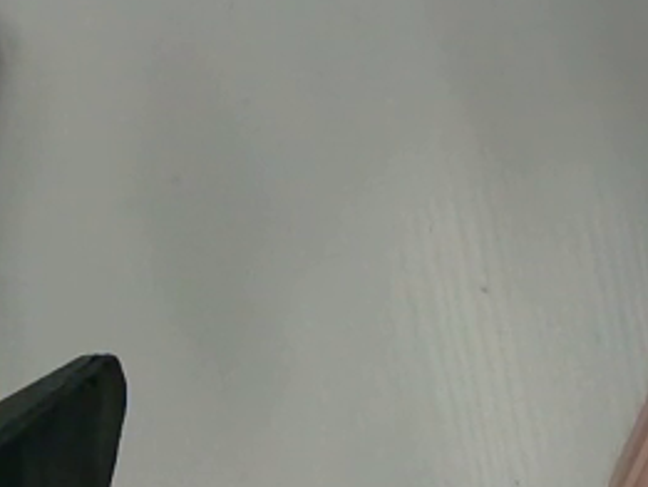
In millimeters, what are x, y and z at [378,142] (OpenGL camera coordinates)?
(19, 34, -334)

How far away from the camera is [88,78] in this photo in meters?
0.389

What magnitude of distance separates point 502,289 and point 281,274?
86mm

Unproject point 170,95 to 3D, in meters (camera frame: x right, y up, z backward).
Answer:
(-0.057, 0.056, -0.372)

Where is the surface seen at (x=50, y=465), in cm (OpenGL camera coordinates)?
(-3.4, -2.8, -12.3)

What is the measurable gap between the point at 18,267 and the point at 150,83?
0.360 feet

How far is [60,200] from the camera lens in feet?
1.341

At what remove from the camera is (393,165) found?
0.333 meters

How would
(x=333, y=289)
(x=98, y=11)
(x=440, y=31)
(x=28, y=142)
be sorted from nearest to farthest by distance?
(x=440, y=31)
(x=333, y=289)
(x=98, y=11)
(x=28, y=142)

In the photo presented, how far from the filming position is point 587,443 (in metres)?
0.318

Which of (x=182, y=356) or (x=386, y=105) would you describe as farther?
(x=182, y=356)

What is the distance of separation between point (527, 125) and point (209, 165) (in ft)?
0.409

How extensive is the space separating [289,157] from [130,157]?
72 millimetres

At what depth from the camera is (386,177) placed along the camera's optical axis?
0.335 metres

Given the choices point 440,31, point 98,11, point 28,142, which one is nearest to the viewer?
point 440,31

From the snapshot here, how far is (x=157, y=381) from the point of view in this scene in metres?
0.404

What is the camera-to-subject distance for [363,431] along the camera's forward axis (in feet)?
1.182

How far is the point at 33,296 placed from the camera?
42.8 centimetres

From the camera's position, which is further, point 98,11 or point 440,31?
point 98,11

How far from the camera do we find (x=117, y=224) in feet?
1.302

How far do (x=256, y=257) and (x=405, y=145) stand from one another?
0.247 feet

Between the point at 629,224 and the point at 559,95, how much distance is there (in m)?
0.046

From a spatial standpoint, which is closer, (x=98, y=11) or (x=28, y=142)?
(x=98, y=11)
